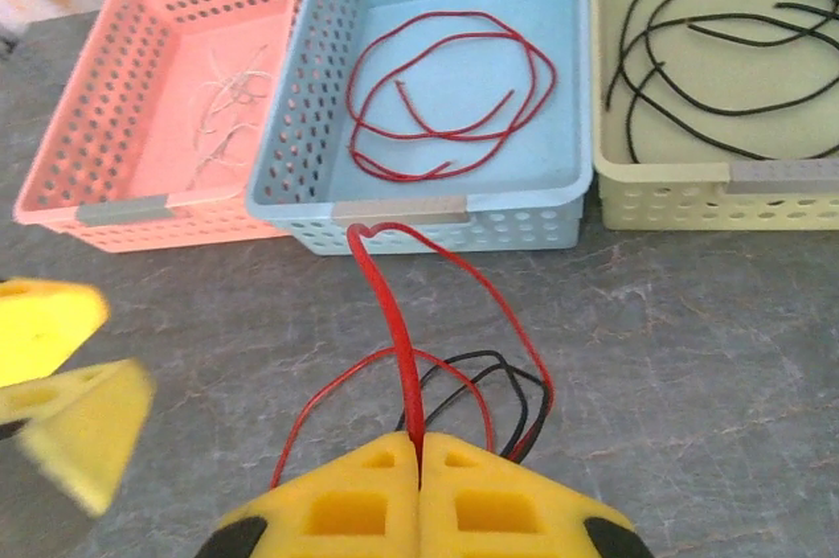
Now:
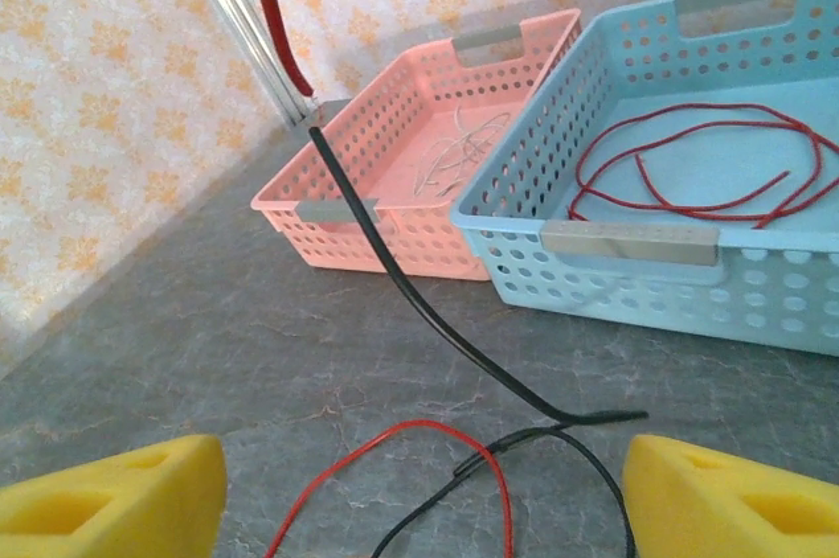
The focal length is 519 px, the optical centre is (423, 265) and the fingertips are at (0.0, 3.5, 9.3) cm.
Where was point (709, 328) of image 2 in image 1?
[477, 247]
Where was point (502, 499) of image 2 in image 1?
[360, 422]
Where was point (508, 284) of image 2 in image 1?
[316, 243]
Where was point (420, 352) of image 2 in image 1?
[257, 317]
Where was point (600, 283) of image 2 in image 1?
[391, 234]
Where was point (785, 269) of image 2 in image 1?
[514, 213]
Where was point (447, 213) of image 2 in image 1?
[244, 200]
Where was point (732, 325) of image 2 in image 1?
[491, 243]
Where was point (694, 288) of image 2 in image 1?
[459, 228]
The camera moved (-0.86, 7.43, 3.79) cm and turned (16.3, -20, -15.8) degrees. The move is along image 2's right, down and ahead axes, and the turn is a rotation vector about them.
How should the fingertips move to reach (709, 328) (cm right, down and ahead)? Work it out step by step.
In image 1: (477, 247)
Lens distortion: small
With the camera's turn undone = (477, 247) rotated by (-16.3, 20, 15.8) degrees = (661, 449)
Disparity in y = 449 − 328 = 121 px
Pixels from centre = 449 − 265 = 184 px
Depth = (focal length × move down − pixels from centre × move ahead) ÷ disparity = (519 × 7.43 − 184 × 3.79) ÷ 121 = (3856.17 − 697.36) ÷ 121 = 3158.81 ÷ 121 = 26.1 cm
Right of the camera = (x − centre x) × depth ÷ focal length = (709 − 423) × 26.1 ÷ 519 = 14.4 cm
Down from the camera = (y − centre y) × depth ÷ focal length = (328 − 265) × 26.1 ÷ 519 = 3.2 cm
Offset = (right, down, depth) − fingertips = (14.4, 3.2, 26.1) − (0.0, 3.5, 9.3) = (14.4, -0.3, 16.8) cm
Is that point where the fingertips would close? no
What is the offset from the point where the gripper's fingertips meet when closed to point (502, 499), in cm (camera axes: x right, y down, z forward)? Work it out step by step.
In image 1: (360, 422)
Lens distortion: small
With the camera's turn undone = (360, 422) rotated by (-16.3, 20, 15.8) degrees = (477, 603)
Disparity in y = 603 − 499 = 104 px
Pixels from centre = 603 − 265 = 338 px
Depth = (focal length × move down − pixels from centre × move ahead) ÷ disparity = (519 × 7.43 − 338 × 3.79) ÷ 104 = (3856.17 − 1281.02) ÷ 104 = 2575.15 ÷ 104 = 24.8 cm
Right of the camera = (x − centre x) × depth ÷ focal length = (502 − 423) × 24.8 ÷ 519 = 3.8 cm
Down from the camera = (y − centre y) × depth ÷ focal length = (499 − 265) × 24.8 ÷ 519 = 11.2 cm
Offset = (right, down, depth) − fingertips = (3.8, 11.2, 24.8) − (0.0, 3.5, 9.3) = (3.8, 7.7, 15.5) cm
Is that point where the fingertips would close? no
